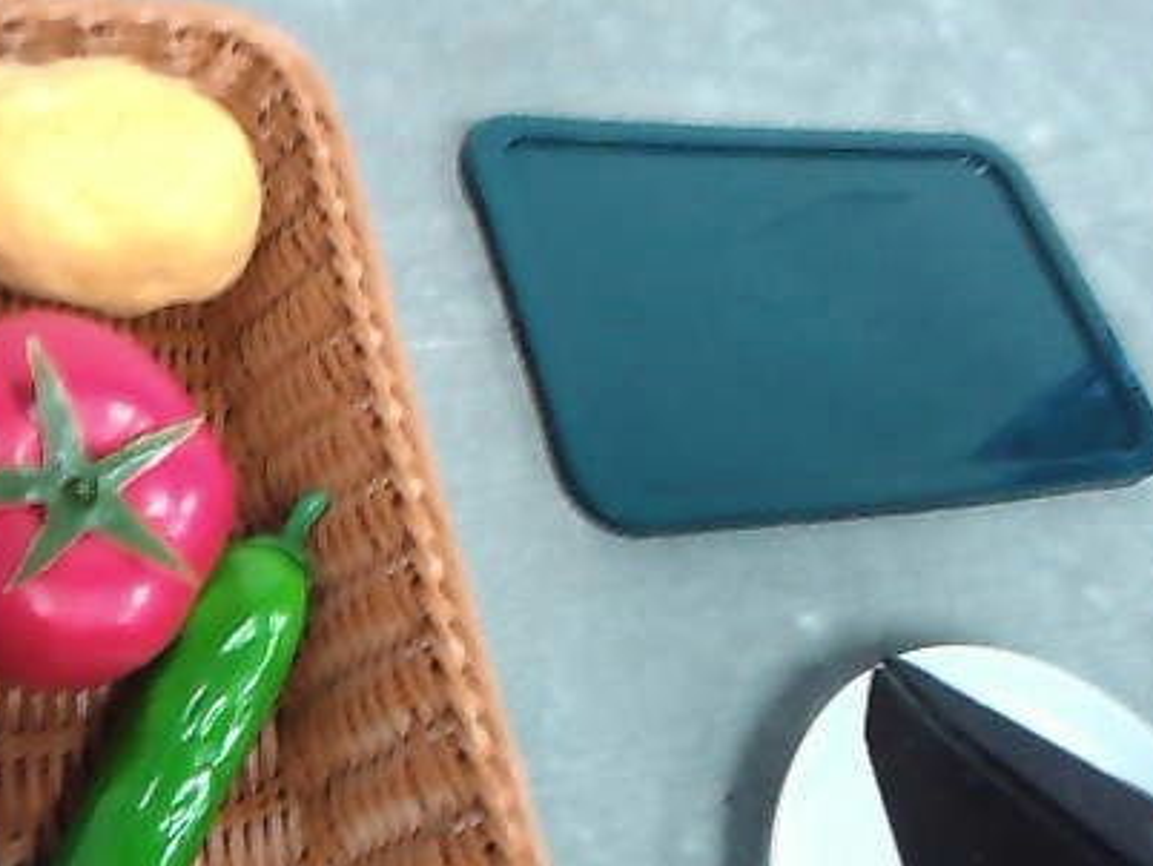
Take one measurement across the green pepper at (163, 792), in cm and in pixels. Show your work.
Actual size ≈ 2.7 cm
Endpoints: (107, 762), (216, 820)
Apparent size = √((216 − 107)² + (820 − 762)²) = 123 px
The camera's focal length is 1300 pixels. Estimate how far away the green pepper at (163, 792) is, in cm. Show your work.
Depth = focal length × actual size / apparent size = 1300 × 2.7 / 123 = 28.5 cm
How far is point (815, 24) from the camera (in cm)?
58.2
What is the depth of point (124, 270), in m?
0.334
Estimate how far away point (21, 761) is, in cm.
31.0
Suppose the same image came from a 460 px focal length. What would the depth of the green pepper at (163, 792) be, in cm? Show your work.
Depth = focal length × actual size / apparent size = 460 × 2.7 / 123 = 10.1 cm
